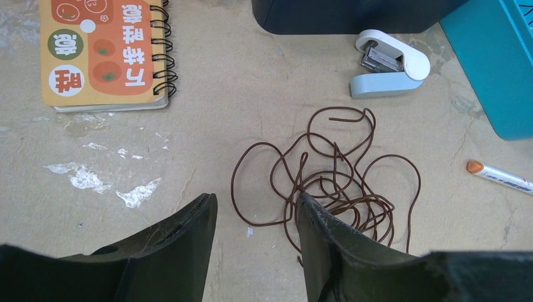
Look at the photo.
**On a round trip from its current spot to the white-grey stapler and back, does the gripper's return leg head left in the camera view?**
yes

**Tracing a straight line with your finger from the white-grey stapler toward the spiral notebook, do you move right or left?**
left

**Cropping away the half of the image with the spiral notebook, which half would be kept, right or left?**
right

